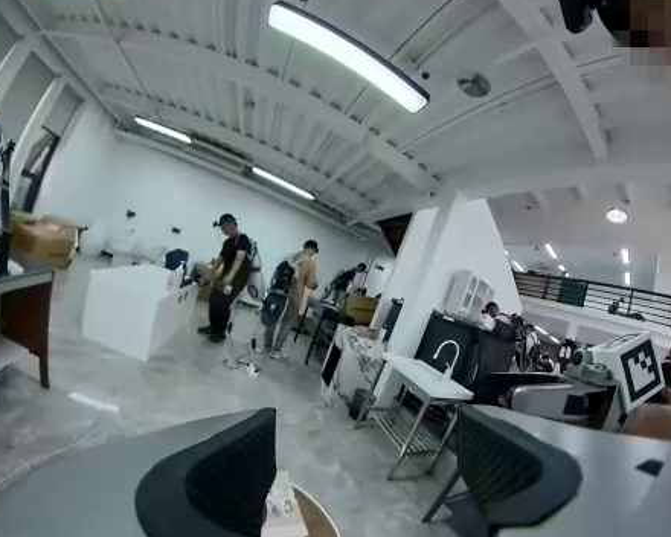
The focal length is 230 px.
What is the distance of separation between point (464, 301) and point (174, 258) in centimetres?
496.7

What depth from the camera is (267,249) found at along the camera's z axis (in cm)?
513.5

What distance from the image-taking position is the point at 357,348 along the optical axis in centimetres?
219.3

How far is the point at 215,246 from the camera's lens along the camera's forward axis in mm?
4894

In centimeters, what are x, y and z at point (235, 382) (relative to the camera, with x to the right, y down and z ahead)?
(-99.1, 106.3, 200.5)

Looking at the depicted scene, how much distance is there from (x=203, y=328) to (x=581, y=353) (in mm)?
3466

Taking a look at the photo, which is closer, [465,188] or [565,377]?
[565,377]

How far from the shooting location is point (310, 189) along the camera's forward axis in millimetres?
4675

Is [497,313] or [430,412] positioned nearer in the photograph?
[430,412]

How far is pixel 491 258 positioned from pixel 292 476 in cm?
451.2

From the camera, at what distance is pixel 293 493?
0.62 meters

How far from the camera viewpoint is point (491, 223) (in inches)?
148.52

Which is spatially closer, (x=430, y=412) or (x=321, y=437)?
(x=321, y=437)

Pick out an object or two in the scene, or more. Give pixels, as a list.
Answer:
- box (285, 513)

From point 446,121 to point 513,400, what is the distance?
2352mm

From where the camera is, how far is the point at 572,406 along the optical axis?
0.12m

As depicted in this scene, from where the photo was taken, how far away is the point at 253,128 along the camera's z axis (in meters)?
3.32

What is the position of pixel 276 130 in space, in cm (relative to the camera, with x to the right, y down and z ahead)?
(-88.9, -202.2, 318.5)
